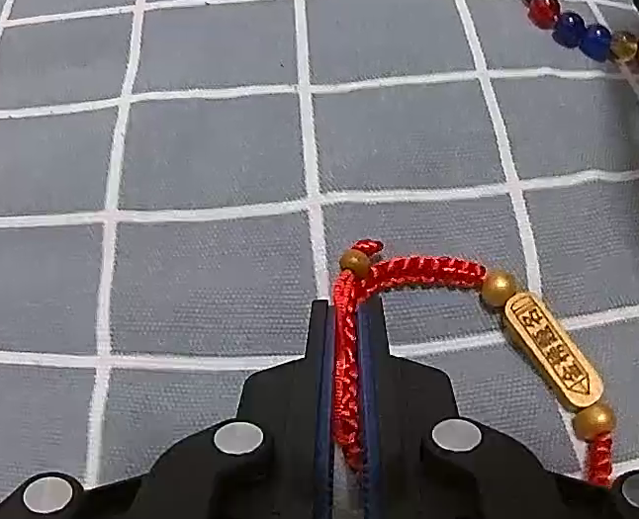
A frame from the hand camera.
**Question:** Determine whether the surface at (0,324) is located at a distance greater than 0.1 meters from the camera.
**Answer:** Yes

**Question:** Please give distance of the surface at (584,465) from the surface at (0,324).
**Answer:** About 0.131 meters

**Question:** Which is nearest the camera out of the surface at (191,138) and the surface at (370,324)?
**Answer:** The surface at (370,324)

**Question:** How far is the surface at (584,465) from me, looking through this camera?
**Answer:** About 0.109 meters

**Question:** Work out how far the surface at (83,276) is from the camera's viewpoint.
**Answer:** About 0.134 meters

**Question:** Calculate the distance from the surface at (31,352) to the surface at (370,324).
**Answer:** About 0.076 meters

